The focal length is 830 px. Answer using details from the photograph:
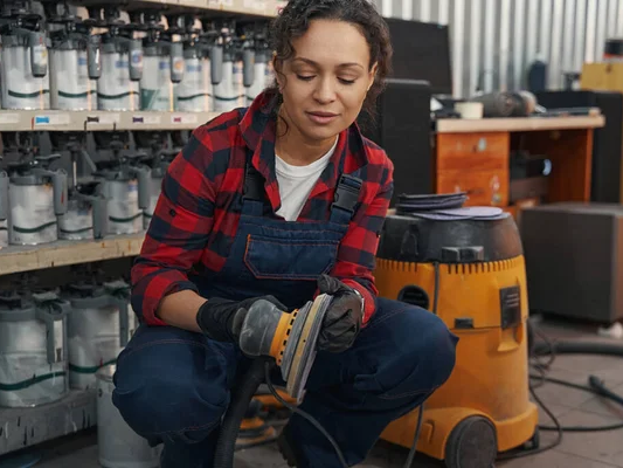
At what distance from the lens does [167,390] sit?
5.04ft

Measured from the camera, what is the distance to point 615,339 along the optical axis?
3428 mm

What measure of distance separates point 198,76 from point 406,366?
1.27m

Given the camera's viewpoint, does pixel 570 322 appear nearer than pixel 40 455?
No

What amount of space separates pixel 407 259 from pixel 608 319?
1.71m

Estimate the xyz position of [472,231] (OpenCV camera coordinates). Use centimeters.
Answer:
(41, -1, 211)

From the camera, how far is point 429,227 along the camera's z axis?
2.13 metres

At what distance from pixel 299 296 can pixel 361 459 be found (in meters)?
0.40

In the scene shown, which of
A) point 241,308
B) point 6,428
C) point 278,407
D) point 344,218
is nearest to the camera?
point 241,308

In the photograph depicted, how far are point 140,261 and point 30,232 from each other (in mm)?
658

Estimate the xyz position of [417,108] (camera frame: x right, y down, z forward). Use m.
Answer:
(0.36, -0.43, 2.82)

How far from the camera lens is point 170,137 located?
2776 millimetres

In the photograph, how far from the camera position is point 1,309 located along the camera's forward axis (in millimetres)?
2192

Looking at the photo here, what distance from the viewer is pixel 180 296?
1617 mm

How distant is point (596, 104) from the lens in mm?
4440

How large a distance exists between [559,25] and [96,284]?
15.4ft

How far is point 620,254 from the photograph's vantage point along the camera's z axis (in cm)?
347

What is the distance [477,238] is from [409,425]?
1.70 ft

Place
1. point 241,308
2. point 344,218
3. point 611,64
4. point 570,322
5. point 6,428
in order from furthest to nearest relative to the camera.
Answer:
point 611,64, point 570,322, point 6,428, point 344,218, point 241,308

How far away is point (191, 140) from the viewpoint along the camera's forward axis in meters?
1.71

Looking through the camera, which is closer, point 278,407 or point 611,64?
point 278,407

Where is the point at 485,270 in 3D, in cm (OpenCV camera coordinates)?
(44, 9, 210)

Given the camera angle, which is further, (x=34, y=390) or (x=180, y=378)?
(x=34, y=390)
